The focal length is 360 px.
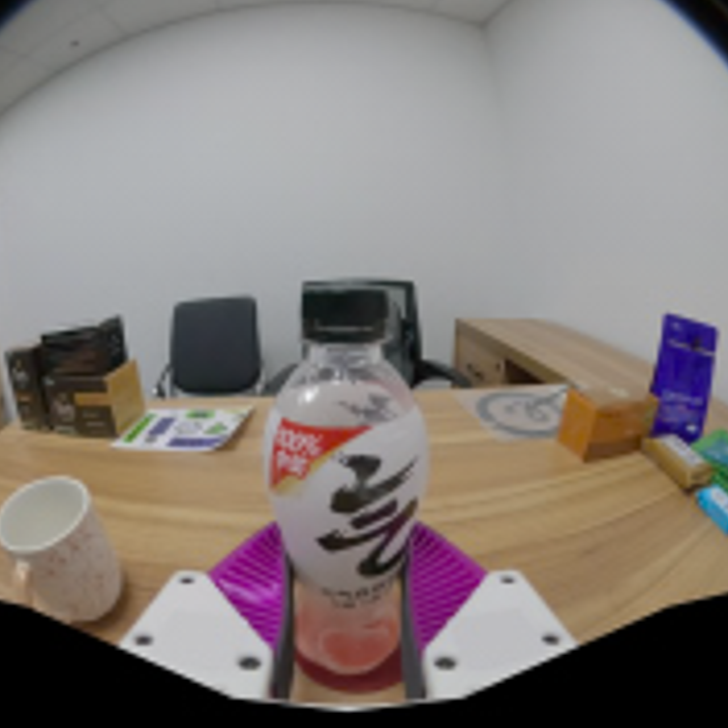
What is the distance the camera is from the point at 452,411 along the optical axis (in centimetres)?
54.6

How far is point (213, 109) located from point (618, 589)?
202.4cm

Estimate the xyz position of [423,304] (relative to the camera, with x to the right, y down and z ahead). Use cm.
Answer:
(28.8, -28.9, 170.4)

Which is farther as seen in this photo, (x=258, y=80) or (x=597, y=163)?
(x=258, y=80)

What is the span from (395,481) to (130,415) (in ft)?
1.696

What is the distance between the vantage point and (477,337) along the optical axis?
3.888ft

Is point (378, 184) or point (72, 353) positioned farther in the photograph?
point (378, 184)

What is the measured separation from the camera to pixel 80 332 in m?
0.385

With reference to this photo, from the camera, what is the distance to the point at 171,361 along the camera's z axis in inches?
51.99

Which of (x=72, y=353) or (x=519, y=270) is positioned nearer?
(x=72, y=353)

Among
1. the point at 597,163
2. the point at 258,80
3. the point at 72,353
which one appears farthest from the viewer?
the point at 258,80

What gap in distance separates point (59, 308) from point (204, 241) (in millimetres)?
953

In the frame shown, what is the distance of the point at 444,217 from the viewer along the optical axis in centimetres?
160.5

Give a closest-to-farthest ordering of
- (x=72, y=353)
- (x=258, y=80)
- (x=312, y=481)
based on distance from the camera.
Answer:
(x=312, y=481) < (x=72, y=353) < (x=258, y=80)

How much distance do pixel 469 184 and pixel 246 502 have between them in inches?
68.31

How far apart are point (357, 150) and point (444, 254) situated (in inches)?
25.32

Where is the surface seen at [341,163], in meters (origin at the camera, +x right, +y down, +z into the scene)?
(-0.094, -0.924, 1.478)

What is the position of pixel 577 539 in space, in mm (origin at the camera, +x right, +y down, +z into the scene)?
(197, 156, 257)

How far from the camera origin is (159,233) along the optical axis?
1.438 metres

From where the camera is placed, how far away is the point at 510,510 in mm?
311

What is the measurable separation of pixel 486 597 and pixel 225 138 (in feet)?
6.021

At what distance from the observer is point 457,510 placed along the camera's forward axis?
12.48 inches

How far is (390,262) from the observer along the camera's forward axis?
1635 millimetres
